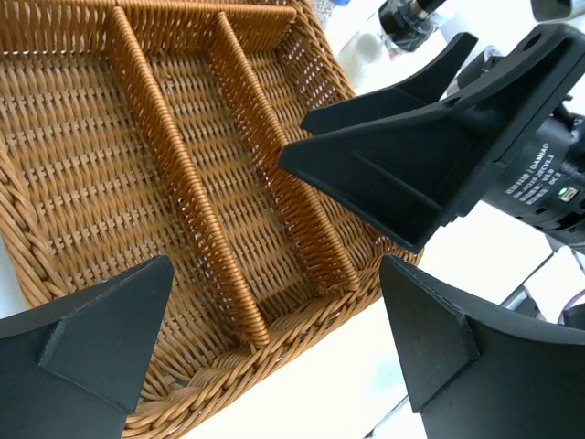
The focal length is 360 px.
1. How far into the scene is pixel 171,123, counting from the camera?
23.8 centimeters
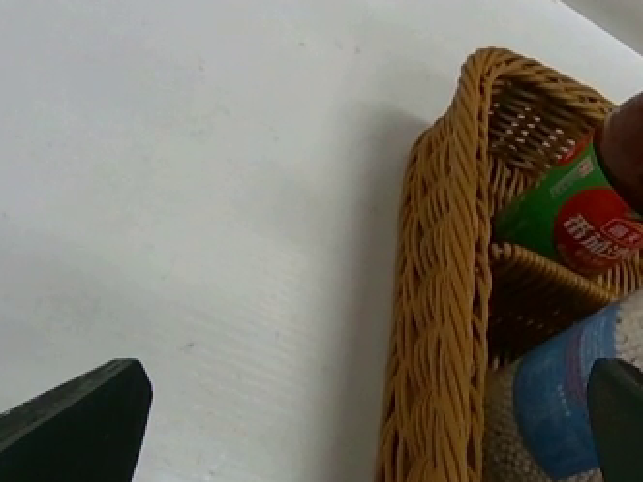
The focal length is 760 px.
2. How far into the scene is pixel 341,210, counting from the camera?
33.9 centimeters
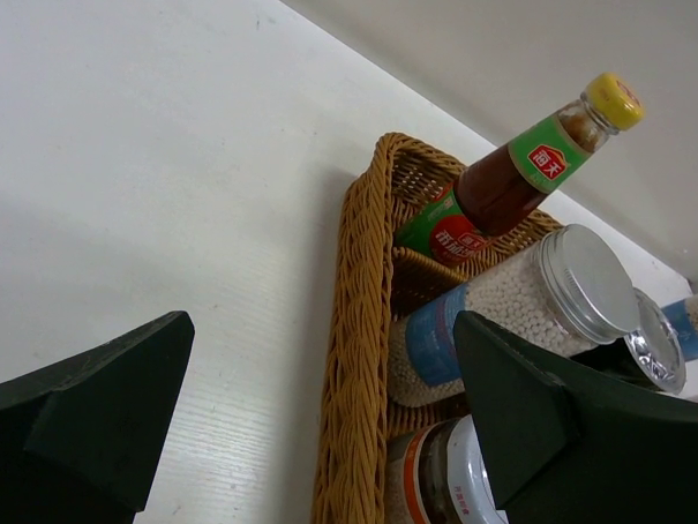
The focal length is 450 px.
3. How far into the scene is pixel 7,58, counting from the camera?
27.1 centimeters
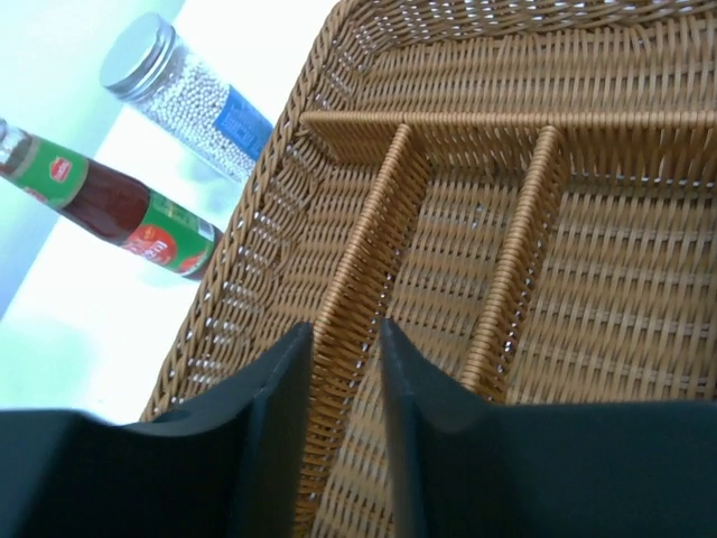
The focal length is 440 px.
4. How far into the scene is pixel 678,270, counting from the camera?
21.2 centimeters
